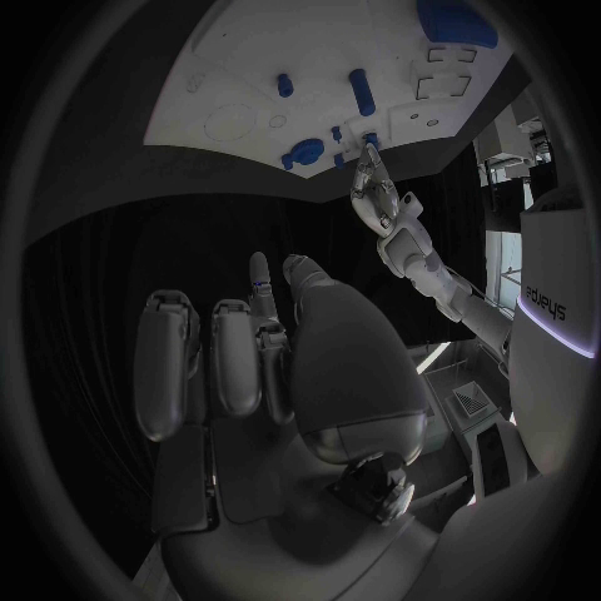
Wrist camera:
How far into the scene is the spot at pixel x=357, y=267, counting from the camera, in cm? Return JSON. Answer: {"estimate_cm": 99}
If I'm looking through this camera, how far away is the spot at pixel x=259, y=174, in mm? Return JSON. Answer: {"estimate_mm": 327}
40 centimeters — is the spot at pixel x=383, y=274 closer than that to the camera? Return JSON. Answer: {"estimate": false}
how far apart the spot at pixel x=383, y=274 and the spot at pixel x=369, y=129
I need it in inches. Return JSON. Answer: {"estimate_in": 36}
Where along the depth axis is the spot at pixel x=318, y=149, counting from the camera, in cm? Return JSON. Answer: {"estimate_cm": 25}
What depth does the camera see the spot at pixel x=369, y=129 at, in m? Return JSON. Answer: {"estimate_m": 0.21}
